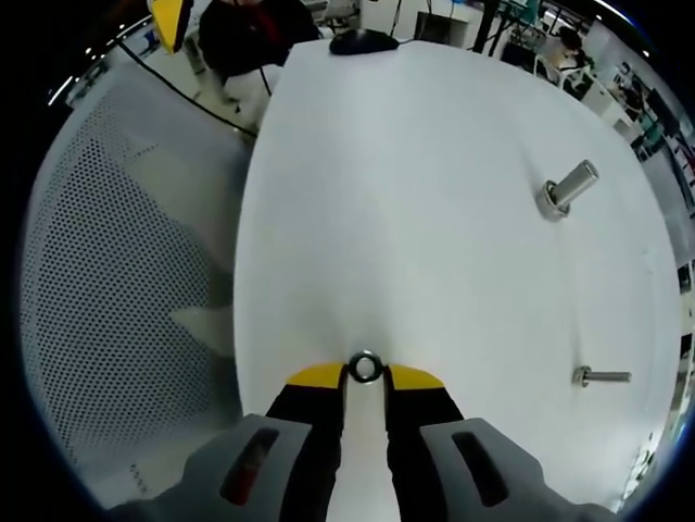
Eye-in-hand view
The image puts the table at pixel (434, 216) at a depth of 0.15 m.
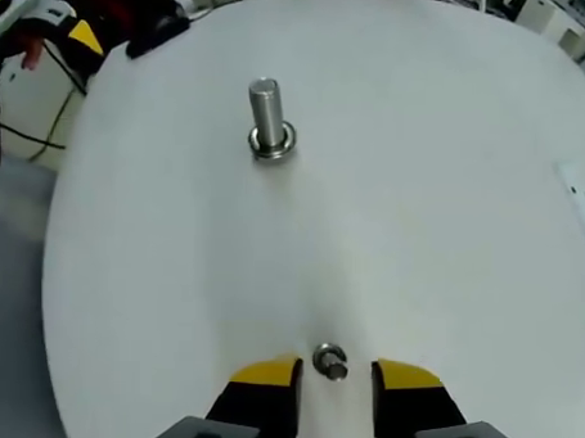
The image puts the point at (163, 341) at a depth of 0.16 m.
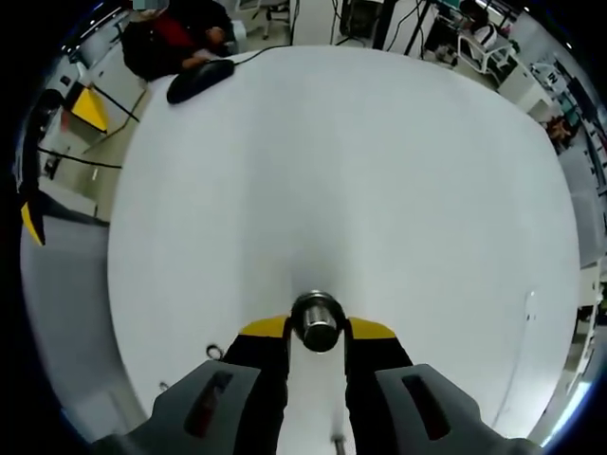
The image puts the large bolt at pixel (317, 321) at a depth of 0.09 m.
